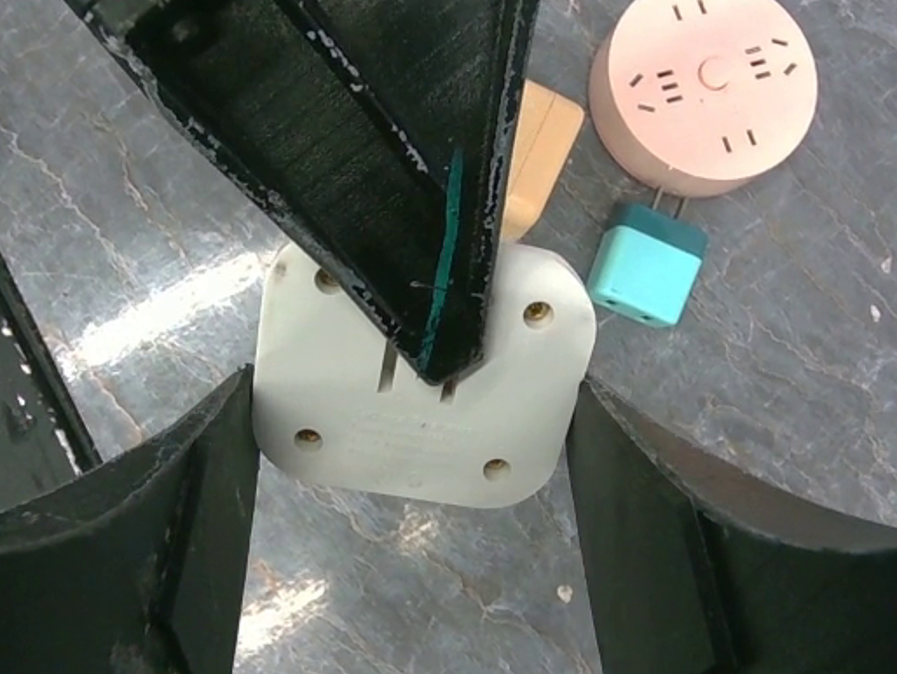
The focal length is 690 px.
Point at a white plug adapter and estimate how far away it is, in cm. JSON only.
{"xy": [344, 412], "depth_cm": 13.8}
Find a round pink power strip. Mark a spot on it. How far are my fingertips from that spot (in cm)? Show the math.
Where the fingertips would meet: pixel (418, 392), depth ~ 14.9 cm
Round pink power strip: pixel (704, 81), depth ~ 31.0 cm
Forward = object depth - fingertip depth = 31.0 - 14.9 = 16.1 cm
Right of the fingertips ~ 12.8 cm
Down from the fingertips ~ -11.9 cm
Total distance = sqrt(forward**2 + right**2 + down**2) = sqrt(16.1**2 + 12.8**2 + (-11.9)**2) = 23.8 cm
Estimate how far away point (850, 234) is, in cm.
33.8
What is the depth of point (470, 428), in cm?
13.9
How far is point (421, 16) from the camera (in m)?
0.10
